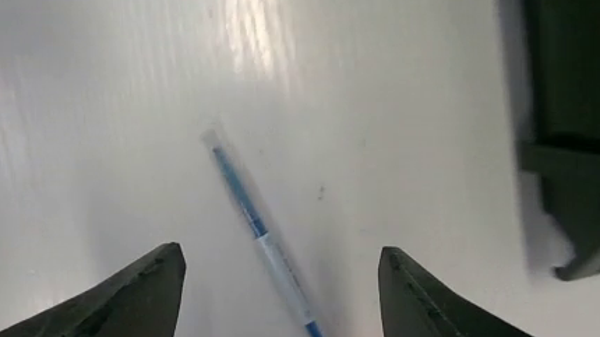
Query: What's the forward offset of the blue marker @ (279, 269) from the fingertips along the tool axis? Reply in plain English.
Result: 5.7 cm along the approach axis.
Query: Check whether the end effector's approach axis comes within 5 cm of the blue marker @ (279, 269).
Result: Nope.
